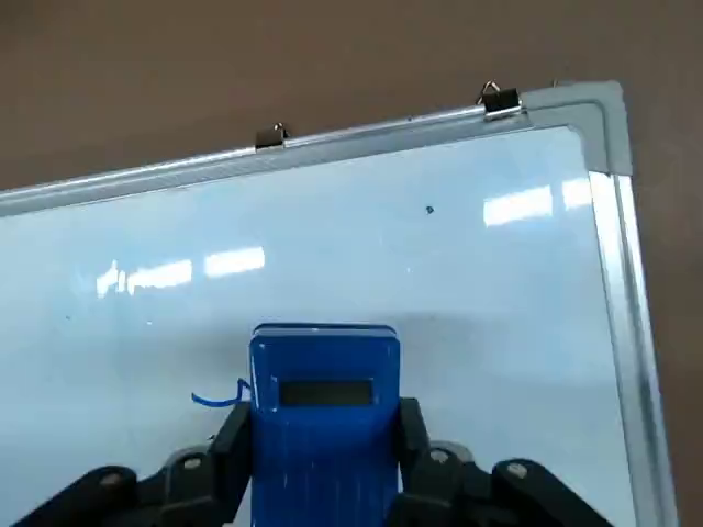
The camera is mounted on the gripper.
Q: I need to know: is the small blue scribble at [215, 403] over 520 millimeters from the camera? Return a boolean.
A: False
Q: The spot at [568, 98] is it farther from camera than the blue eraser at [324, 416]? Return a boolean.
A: True
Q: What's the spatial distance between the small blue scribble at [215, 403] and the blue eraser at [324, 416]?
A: Close to 124 millimeters.
